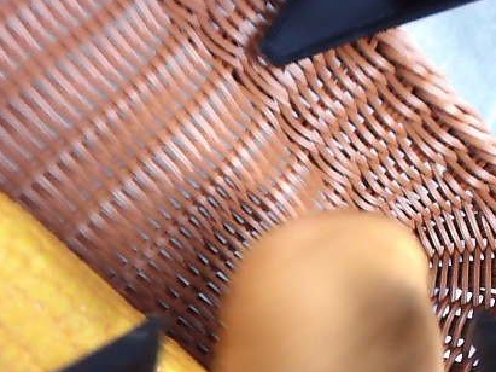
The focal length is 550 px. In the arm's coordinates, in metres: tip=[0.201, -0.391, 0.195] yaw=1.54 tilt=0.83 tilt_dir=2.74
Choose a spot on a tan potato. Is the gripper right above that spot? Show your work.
Tan potato: pixel (334, 364)
Where the gripper would land: (260, 361)
Offset right in the picture ~ 0.019 m
Offset up in the picture ~ -0.001 m
Picture right, in the arm's axes = (cos(yaw), sin(yaw)) = (cos(1.54), sin(1.54)) = (0.031, 1.000)
Picture up, in the arm's axes = (-sin(yaw), cos(yaw)) = (-1.000, 0.031)
Move = offset right * picture right + offset up * picture up = 0.019 * (0.031, 1.000) + (-0.001) * (-1.000, 0.031) = (0.002, 0.019) m
Goal = tip + move = (0.201, -0.391) + (0.002, 0.019) = (0.203, -0.372) m
Length of the move = sqrt(0.002**2 + 0.019**2) = 0.019 m
Lined up (within 0.02 m)? 0.019 < 0.02, so yes
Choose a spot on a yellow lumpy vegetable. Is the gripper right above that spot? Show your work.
Yellow lumpy vegetable: pixel (31, 304)
Where the gripper would land: (260, 361)
Offset right in the picture ~ -0.071 m
Offset up in the picture ~ 0.017 m
Picture right, in the arm's axes = (cos(yaw), sin(yaw)) = (cos(1.54), sin(1.54)) = (0.031, 1.000)
Picture up, in the arm's axes = (-sin(yaw), cos(yaw)) = (-1.000, 0.031)
Move = offset right * picture right + offset up * picture up = -0.071 * (0.031, 1.000) + 0.017 * (-1.000, 0.031) = (-0.019, -0.070) m
Goal = tip + move = (0.201, -0.391) + (-0.019, -0.070) = (0.182, -0.461) m
Length of the move = sqrt((-0.019)**2 + (-0.070)**2) = 0.073 m
Lined up (within 0.02 m)? 0.073 >= 0.02, so no
